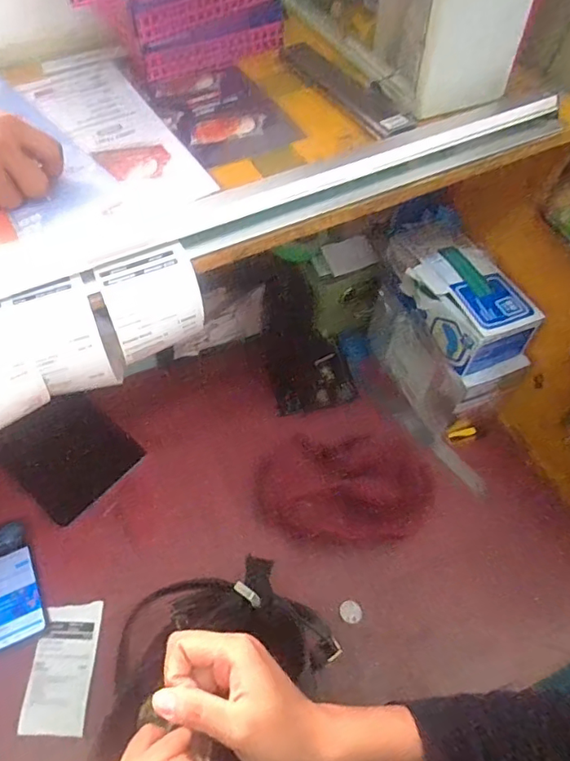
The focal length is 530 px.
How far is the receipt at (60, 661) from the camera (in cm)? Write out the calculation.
Opposite edges: (70, 605), (49, 737)
Physical size ≈ 16.5 cm
Apparent size = √((70 − 49)² + (737 − 605)²) = 134 px
Depth = focal length × physical size ÷ apparent size = 530 × 16.5 ÷ 134 = 65.3 cm
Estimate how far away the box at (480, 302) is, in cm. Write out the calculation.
Opposite edges: (438, 249), (510, 360)
Physical size ≈ 17.7 cm
Apparent size = √((510 − 438)² + (360 − 249)²) = 132 px
Depth = focal length × physical size ÷ apparent size = 530 × 17.7 ÷ 132 = 71.1 cm
